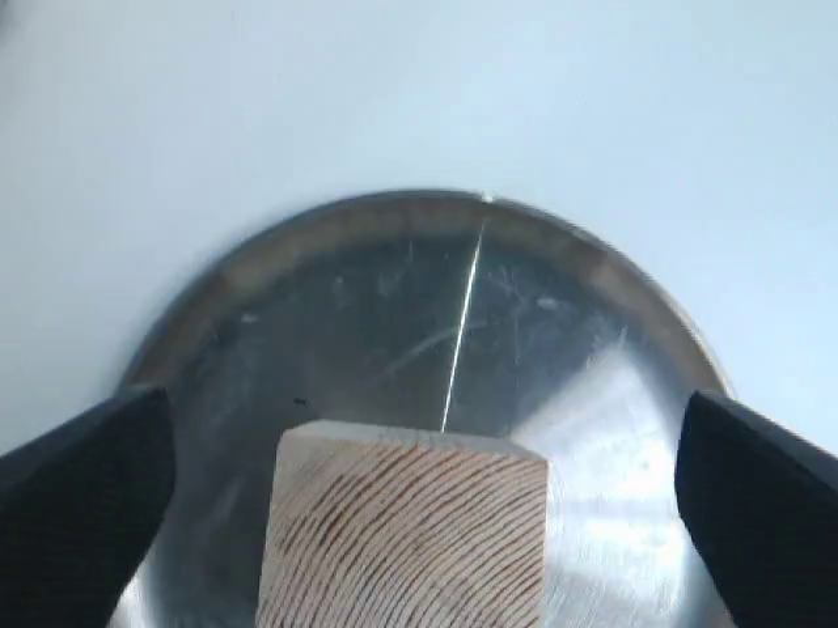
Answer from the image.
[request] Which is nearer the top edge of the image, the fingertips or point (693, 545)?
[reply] the fingertips
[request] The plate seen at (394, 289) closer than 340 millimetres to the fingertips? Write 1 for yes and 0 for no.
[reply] 1
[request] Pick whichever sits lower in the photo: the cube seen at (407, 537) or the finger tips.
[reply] the cube seen at (407, 537)
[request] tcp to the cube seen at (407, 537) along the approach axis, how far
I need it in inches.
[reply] 2.0 inches
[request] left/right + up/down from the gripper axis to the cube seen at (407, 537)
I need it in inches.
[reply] 0.1 inches left and 2.3 inches down
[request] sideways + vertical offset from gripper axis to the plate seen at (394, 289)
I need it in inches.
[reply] 0.4 inches left and 0.9 inches down
